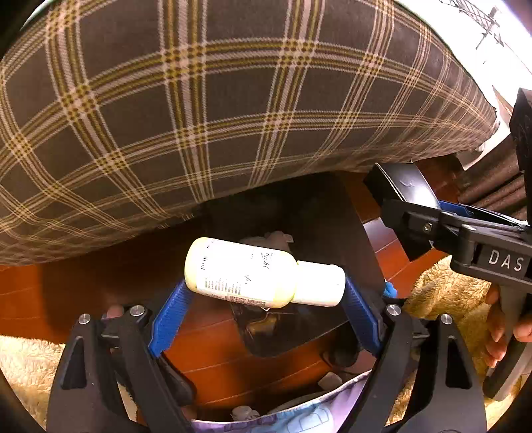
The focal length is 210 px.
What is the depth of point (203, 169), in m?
0.112
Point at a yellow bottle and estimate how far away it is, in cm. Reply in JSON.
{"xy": [229, 271], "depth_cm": 8.7}
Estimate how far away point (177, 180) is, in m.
0.114
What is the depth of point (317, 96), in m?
0.079
